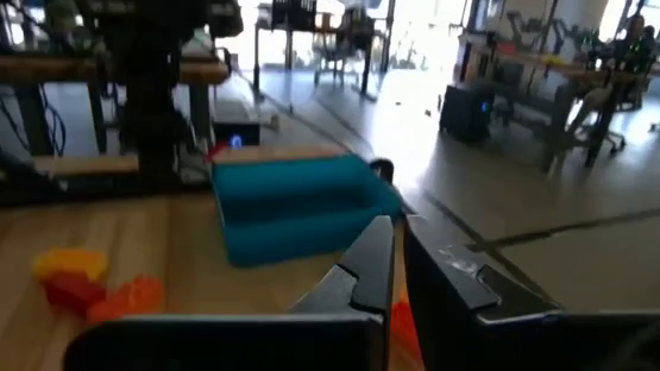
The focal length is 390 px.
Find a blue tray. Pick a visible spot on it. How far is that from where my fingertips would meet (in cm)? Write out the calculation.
Where the fingertips would meet: pixel (406, 237), depth ~ 10.9 cm
Blue tray: pixel (302, 202), depth ~ 66.5 cm
Forward = object depth - fingertip depth = 66.5 - 10.9 = 55.6 cm
Right of the fingertips ~ -12.4 cm
Down from the fingertips ~ 3.5 cm
Distance = sqrt(forward**2 + right**2 + down**2) = sqrt(55.6**2 + (-12.4)**2 + 3.5**2) = 57.1 cm
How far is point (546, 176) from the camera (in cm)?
305.4
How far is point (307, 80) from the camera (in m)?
4.837
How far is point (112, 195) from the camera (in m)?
0.606
